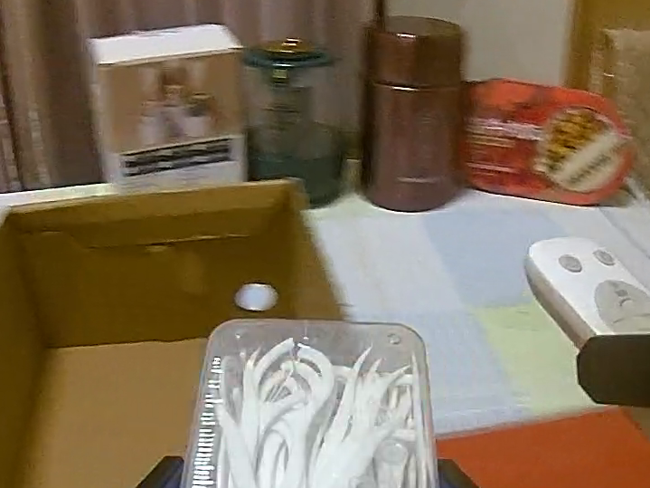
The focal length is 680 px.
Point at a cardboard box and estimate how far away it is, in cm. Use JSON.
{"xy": [165, 90], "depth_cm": 59.9}
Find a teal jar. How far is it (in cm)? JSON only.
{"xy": [296, 139], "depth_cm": 67.6}
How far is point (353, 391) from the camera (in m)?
0.154
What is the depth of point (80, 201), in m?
0.456
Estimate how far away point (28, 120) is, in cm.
141.7
